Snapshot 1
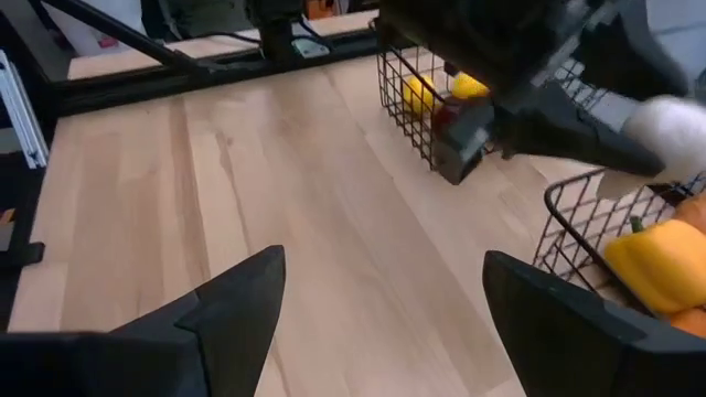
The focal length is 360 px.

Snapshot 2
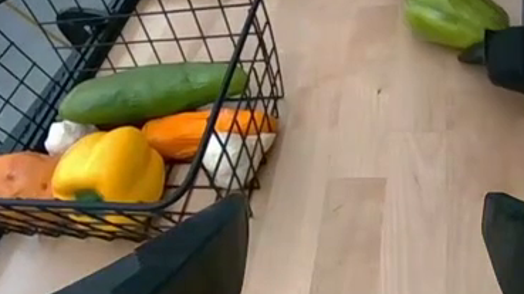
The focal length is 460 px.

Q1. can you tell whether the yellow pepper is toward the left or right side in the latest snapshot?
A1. left

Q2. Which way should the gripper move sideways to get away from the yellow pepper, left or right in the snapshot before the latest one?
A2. left

